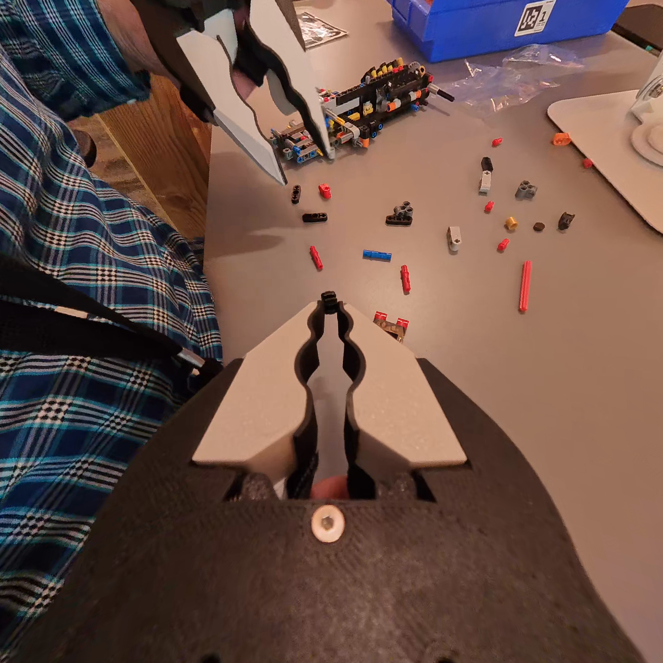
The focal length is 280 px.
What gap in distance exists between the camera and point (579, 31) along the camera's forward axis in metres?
0.391

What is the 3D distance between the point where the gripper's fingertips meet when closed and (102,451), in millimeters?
122

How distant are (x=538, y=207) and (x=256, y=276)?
0.261 metres

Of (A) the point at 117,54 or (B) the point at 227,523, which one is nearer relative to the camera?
(B) the point at 227,523

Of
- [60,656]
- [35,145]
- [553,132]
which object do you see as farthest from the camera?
[553,132]

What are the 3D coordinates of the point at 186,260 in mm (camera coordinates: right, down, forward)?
(-118, -58, 226)

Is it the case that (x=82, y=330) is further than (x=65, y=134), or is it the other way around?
(x=65, y=134)

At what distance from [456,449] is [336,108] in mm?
367

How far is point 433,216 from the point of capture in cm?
25.5

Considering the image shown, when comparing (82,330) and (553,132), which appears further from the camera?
(553,132)

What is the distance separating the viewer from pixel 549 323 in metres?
0.198

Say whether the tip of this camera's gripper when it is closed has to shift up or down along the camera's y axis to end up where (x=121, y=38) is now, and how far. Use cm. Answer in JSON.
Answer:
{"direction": "up", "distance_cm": 21.3}

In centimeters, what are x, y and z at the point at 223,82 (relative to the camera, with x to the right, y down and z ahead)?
(-7.4, -17.2, 19.2)

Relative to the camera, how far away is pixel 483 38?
1.239 ft

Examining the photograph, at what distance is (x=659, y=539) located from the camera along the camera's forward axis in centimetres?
13.9

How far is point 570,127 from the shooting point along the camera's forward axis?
11.72 inches

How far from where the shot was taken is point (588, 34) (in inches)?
15.67

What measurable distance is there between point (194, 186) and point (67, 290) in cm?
78.6

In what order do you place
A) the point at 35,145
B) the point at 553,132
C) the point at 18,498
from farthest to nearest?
the point at 553,132, the point at 35,145, the point at 18,498

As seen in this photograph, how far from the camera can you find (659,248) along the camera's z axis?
8.74 inches

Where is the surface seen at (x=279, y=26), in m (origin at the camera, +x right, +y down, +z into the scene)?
(-0.037, -0.213, 0.195)

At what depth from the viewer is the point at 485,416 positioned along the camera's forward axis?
75 mm

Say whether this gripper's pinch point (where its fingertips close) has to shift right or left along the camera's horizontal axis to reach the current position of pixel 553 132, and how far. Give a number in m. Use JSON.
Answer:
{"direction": "right", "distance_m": 0.240}

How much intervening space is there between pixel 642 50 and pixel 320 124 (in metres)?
0.499

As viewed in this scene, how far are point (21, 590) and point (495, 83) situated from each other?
1.850 ft

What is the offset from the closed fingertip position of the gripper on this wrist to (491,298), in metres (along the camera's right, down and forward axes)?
(0.121, -0.010, 0.058)

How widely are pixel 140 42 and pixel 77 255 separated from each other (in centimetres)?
20.3
